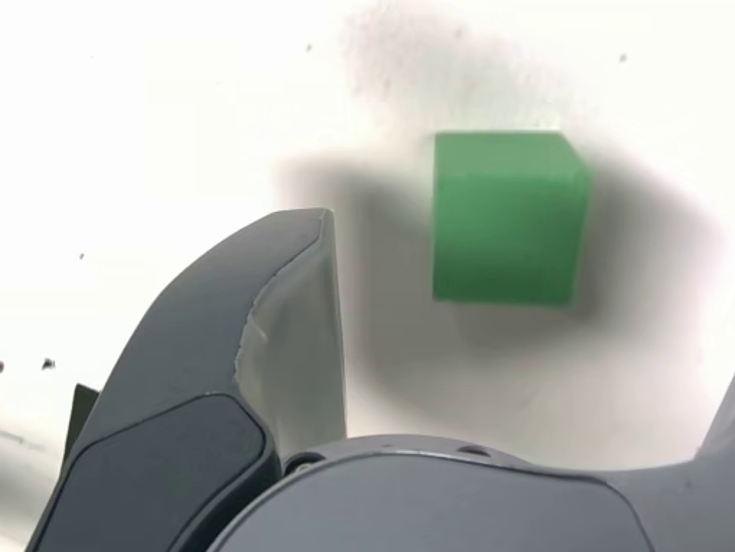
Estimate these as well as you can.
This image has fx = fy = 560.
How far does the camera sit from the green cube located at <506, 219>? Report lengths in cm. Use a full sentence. From the lens, the green cube located at <506, 219> is about 15.6 cm away.
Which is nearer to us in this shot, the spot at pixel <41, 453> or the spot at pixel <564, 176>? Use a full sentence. Of the spot at pixel <41, 453> and the spot at pixel <564, 176>, nearest the camera position is the spot at pixel <564, 176>.
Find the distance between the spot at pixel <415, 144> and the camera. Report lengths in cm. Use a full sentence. By my estimate, the spot at pixel <415, 144> is 18.8 cm from the camera.
